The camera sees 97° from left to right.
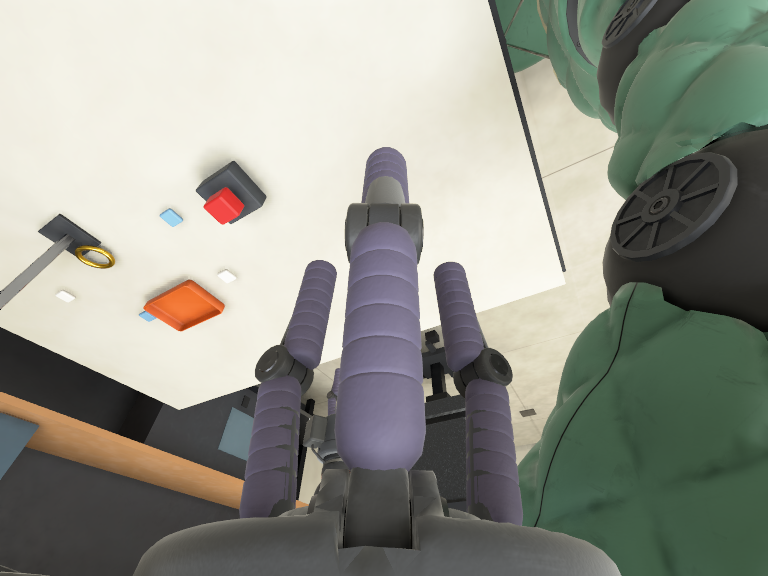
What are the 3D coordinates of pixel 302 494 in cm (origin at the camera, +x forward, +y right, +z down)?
(272.0, -65.0, 164.7)

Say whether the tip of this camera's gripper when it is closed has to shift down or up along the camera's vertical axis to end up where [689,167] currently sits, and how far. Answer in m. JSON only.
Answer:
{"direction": "up", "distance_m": 0.034}

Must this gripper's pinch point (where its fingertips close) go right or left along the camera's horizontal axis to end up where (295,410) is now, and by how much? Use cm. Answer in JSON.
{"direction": "left", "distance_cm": 2.8}

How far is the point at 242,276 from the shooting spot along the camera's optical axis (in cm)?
86.0

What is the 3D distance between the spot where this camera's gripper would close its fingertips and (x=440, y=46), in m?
0.53

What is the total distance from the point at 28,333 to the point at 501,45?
1469 millimetres

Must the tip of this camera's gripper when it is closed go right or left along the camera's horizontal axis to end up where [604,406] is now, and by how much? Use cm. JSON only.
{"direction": "right", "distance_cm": 7.8}

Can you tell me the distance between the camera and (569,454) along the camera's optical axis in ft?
0.40

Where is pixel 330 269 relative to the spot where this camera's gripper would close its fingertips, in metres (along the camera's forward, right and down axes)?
(0.013, -0.023, 0.003)

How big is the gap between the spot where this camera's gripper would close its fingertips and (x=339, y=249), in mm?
674

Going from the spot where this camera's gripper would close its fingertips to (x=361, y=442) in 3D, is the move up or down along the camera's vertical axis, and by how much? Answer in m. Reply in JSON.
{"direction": "down", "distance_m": 0.032}

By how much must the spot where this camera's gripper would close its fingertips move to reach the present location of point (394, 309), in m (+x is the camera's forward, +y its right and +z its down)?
(-0.076, 0.001, 0.015)

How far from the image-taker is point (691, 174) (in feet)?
0.41

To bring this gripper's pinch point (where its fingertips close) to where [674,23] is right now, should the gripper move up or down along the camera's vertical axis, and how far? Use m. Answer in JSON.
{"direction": "up", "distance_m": 0.131}

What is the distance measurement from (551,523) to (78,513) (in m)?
2.05

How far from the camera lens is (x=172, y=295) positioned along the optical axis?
0.91m

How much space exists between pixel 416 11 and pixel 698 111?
0.48m

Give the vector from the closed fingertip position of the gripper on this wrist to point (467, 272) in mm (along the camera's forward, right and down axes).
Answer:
(706, 205, -27)

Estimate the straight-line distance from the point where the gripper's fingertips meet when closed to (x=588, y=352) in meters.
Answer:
0.09

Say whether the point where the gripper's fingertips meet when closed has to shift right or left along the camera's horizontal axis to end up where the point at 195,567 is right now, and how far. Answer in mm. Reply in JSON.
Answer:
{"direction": "left", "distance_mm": 22}
